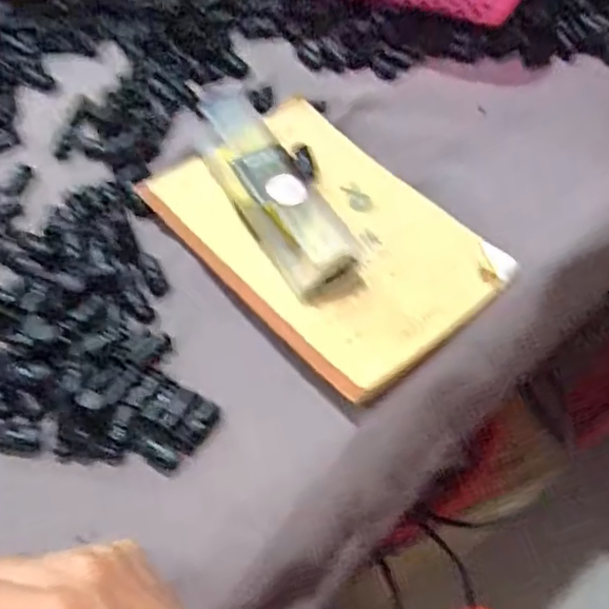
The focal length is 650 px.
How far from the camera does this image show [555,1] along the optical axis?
546 millimetres

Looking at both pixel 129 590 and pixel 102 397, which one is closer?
pixel 129 590

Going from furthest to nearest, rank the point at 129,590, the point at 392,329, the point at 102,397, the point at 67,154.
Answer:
the point at 67,154
the point at 392,329
the point at 102,397
the point at 129,590

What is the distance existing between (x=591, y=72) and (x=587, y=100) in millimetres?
32

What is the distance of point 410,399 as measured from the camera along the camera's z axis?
37.8 centimetres

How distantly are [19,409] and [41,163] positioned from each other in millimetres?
192

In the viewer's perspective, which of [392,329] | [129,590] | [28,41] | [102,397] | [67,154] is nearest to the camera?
[129,590]

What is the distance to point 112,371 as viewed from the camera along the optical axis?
35.5cm

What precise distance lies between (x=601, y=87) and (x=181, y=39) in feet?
1.091

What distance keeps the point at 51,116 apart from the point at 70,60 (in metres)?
0.064

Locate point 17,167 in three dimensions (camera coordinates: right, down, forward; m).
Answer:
(-0.200, -0.096, 0.455)

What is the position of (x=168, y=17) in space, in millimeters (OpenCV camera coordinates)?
(-112, -236, 535)

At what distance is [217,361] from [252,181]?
112 mm

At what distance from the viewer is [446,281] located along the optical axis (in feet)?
1.312

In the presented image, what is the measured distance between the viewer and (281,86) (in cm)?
50.5

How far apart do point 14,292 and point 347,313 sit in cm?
19.6

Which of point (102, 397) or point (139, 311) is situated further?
point (139, 311)

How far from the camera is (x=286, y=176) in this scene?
15.68 inches

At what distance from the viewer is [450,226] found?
42.3 centimetres

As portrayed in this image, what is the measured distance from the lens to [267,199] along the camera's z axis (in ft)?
1.289

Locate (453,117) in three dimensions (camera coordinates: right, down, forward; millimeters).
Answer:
(113, -142, 494)

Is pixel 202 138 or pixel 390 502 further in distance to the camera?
pixel 202 138

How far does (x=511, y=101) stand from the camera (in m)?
0.501
